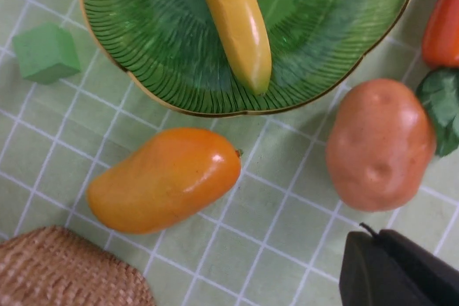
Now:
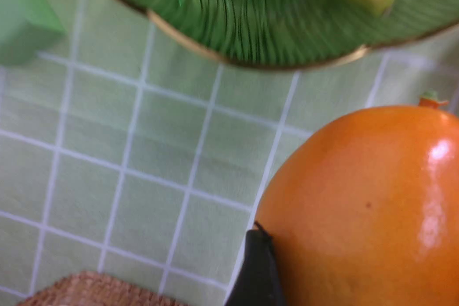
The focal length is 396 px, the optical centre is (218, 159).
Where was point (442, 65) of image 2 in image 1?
[298, 132]
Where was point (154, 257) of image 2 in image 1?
[103, 223]
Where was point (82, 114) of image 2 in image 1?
[78, 121]
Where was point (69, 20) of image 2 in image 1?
[84, 63]
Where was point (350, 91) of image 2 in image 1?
[244, 137]
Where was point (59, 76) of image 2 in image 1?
[69, 95]
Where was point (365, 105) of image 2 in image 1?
[251, 147]
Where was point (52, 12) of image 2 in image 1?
[74, 56]
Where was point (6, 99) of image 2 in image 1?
[32, 103]
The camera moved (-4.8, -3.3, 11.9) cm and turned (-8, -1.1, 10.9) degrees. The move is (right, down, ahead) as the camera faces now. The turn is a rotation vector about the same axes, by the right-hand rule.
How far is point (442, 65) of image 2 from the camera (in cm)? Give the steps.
Match in image 1: (298, 132)
Lens distortion: small
Corrected for the turn = (298, 132) rotated by (8, 1.1, -10.9) degrees = (296, 60)
Shift in x = 296 - 442 = -146 px
Pixels from centre = 296 - 218 = 78 px
Depth = (focal length * move right - pixels from centre * move ahead) / shift = (396 * (-4.8) - 78 * 11.9) / (-146) = (-1900.8 - 928.2) / (-146) = -2829 / (-146) = 19.4 cm
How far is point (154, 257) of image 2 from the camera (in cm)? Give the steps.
Match in image 1: (103, 223)
Lens distortion: small
Corrected for the turn = (103, 223) rotated by (8, 1.1, -10.9) degrees = (122, 187)
Shift in y = 187 - 257 = -70 px
Pixels from centre = 187 - 159 = 28 px
Depth = (focal length * move down - pixels from centre * move ahead) / shift = (396 * (-3.3) - 28 * 11.9) / (-70) = (-1306.8 - 333.2) / (-70) = -1640 / (-70) = 23.4 cm
